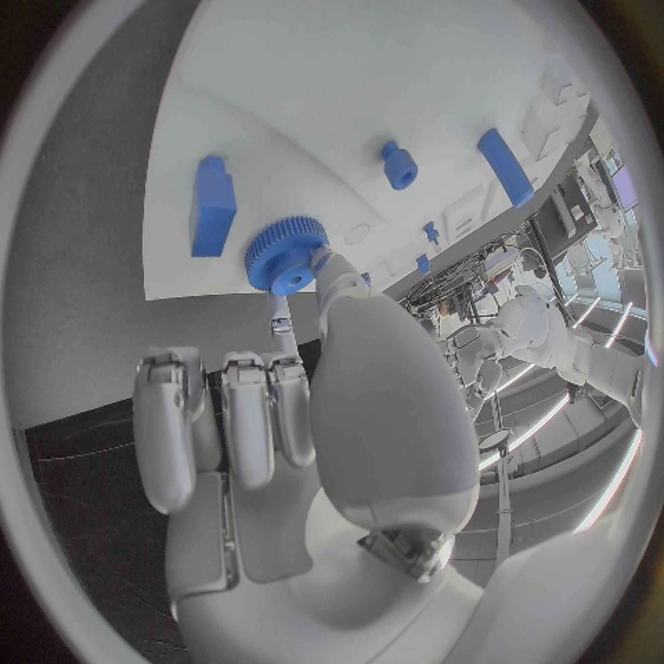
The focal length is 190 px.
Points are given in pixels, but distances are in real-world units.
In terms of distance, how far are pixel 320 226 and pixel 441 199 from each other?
0.126 metres

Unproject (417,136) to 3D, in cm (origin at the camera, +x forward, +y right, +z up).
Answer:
(6.0, 4.1, 7.1)

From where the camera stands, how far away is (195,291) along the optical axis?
117 millimetres

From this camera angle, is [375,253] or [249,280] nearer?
[249,280]

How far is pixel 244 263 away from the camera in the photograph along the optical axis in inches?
4.69

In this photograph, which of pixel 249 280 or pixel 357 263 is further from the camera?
pixel 357 263

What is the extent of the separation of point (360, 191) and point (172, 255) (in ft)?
0.347

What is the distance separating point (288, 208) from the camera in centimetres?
9.3

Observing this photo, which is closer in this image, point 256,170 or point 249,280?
point 256,170

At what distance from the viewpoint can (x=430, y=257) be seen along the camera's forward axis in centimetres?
31.2

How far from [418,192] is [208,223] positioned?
125 mm

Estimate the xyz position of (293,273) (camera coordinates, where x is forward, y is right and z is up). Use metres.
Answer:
(0.115, -0.020, 0.030)

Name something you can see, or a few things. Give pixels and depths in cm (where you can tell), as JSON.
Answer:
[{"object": "gear", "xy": [287, 257], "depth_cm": 10.8}, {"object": "board", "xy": [305, 112]}, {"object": "blue block", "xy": [210, 206], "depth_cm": 4.5}]

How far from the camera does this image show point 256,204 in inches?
3.19

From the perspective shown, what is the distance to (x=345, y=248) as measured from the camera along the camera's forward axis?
16.2 centimetres

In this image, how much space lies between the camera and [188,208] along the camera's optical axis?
6.3cm

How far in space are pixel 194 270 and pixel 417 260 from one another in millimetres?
308

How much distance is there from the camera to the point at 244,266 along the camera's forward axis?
0.399 ft
